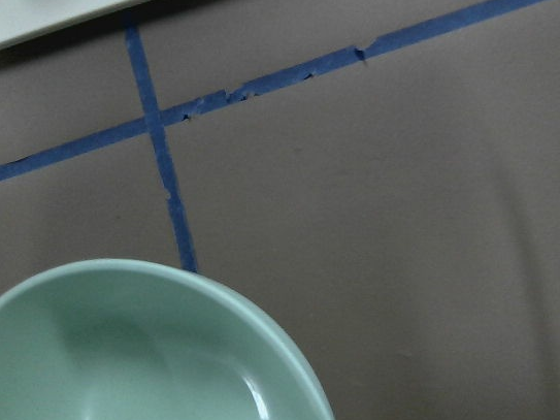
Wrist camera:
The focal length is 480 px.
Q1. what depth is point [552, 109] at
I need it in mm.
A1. 240 mm.

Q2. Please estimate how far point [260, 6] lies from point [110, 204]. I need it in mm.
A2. 147 mm.

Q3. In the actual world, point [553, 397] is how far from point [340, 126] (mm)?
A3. 178 mm.

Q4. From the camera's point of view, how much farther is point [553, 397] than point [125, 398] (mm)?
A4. 38 mm.

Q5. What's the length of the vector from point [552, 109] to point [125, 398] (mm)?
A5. 244 mm.

